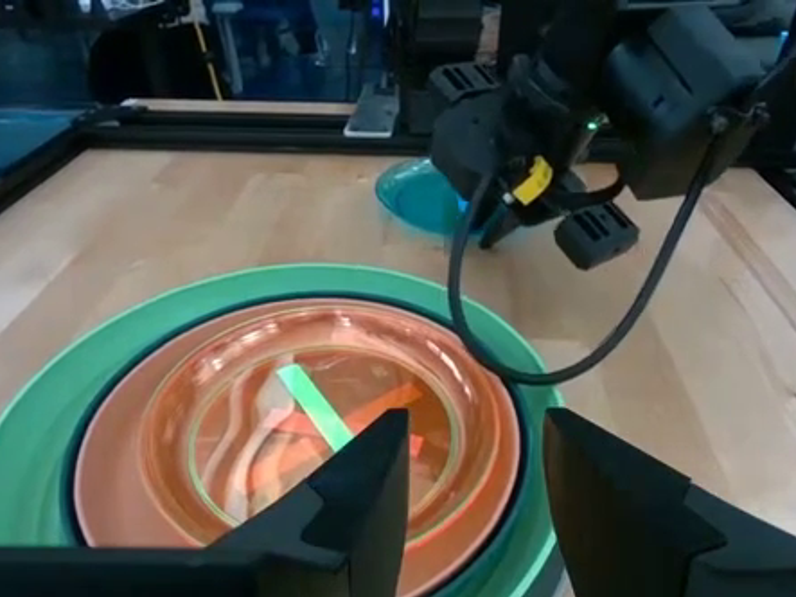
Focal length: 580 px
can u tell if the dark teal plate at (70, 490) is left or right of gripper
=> Left
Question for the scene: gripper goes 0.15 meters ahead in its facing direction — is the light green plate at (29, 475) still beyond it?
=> No
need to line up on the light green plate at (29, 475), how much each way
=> 0.169 meters to the left and 0.080 meters down
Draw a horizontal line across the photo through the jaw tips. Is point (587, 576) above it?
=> No
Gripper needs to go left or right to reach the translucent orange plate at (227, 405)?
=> Left
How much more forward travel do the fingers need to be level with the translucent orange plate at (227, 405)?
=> About 0.154 meters
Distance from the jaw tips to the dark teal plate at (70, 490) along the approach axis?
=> About 0.088 meters
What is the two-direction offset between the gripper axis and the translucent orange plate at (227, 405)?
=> 0.104 meters to the left and 0.074 meters down
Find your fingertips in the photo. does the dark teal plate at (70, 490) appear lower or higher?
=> Lower
